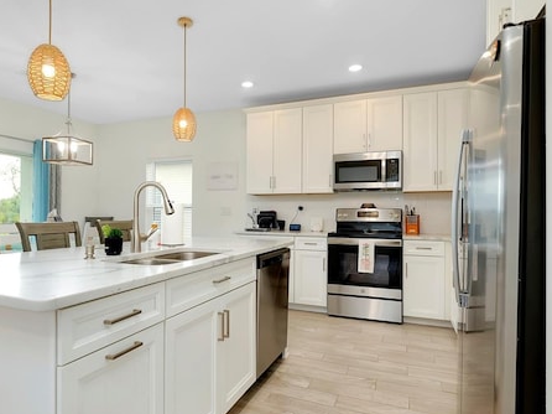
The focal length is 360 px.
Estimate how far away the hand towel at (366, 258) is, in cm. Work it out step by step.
Endpoints: (367, 239), (365, 273)
True span ≈ 35.4 cm
Apparent span = √((367 - 365)² + (273 - 239)²) = 34 px
Depth = focal length × true span / apparent span = 360 × 35.4 / 34 = 374.8 cm
